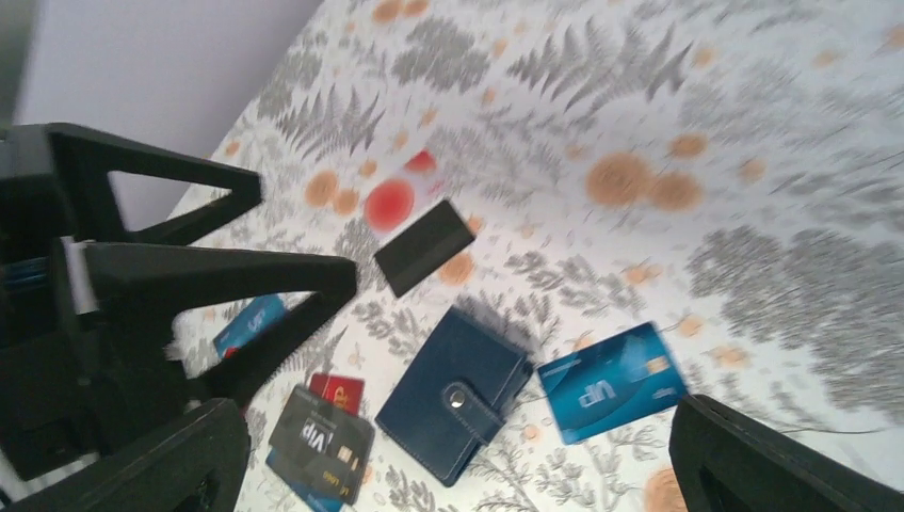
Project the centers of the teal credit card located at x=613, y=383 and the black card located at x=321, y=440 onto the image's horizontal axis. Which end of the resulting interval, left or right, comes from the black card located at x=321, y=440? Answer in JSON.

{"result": "left"}

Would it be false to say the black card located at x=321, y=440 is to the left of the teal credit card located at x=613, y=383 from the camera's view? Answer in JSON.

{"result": "no"}

